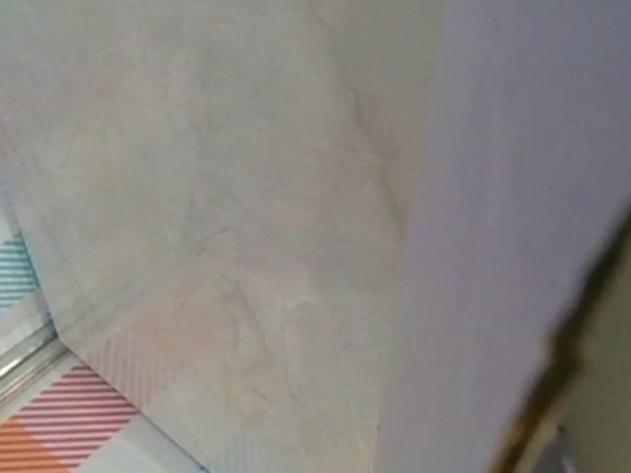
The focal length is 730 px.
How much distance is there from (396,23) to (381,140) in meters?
0.046

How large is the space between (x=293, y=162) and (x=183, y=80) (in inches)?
2.50

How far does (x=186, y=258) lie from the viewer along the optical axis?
0.423 m

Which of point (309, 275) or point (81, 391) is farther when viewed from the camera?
point (81, 391)

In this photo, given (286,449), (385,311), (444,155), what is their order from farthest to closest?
(286,449) > (385,311) > (444,155)

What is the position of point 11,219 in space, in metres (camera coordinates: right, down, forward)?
(-0.253, -0.013, 0.627)

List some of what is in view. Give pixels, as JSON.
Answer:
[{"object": "box", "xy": [606, 87]}]

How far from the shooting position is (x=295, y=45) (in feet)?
0.851

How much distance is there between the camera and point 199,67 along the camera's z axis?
1.007 feet

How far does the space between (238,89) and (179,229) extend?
0.429ft

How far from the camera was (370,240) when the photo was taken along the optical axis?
29.5 cm

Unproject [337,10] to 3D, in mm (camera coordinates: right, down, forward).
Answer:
(8, -73, 237)

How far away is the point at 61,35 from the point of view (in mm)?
371

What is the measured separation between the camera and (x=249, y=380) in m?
0.468

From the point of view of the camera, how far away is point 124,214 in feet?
1.464

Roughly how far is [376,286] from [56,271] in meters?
0.381

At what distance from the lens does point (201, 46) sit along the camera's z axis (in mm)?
298

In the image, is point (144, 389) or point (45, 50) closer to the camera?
point (45, 50)
